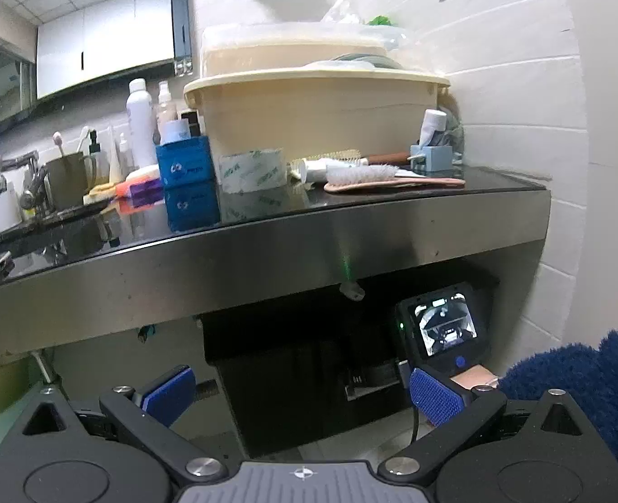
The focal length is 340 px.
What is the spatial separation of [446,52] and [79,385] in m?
1.127

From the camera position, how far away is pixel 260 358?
1.297ft

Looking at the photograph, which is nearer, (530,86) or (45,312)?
(45,312)

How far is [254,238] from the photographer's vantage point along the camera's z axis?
0.279 metres

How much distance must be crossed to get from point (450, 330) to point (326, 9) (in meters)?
0.842

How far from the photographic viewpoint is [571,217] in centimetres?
35.8

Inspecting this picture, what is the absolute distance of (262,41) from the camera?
517mm

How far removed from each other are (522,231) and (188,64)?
72.6cm

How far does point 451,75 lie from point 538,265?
368mm

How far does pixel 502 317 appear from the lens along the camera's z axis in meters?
0.517

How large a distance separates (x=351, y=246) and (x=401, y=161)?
25.5cm

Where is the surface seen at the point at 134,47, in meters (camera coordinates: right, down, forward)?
(-0.390, -0.480, 0.593)

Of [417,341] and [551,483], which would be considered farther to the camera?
[417,341]

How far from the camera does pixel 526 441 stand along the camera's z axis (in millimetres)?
57

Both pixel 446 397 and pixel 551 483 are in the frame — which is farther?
pixel 446 397

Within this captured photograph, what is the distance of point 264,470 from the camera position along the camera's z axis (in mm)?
56

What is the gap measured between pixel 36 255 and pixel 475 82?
0.671 metres

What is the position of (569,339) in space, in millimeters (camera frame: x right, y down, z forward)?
(385, 116, 373)

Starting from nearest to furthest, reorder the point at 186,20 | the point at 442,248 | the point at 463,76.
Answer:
the point at 442,248 → the point at 463,76 → the point at 186,20

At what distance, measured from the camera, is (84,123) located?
24.19 inches

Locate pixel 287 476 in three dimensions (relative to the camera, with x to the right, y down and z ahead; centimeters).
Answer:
(-0.4, 4.2, 5.4)

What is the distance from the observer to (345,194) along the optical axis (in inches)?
12.99

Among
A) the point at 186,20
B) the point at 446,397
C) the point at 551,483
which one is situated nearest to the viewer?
the point at 551,483
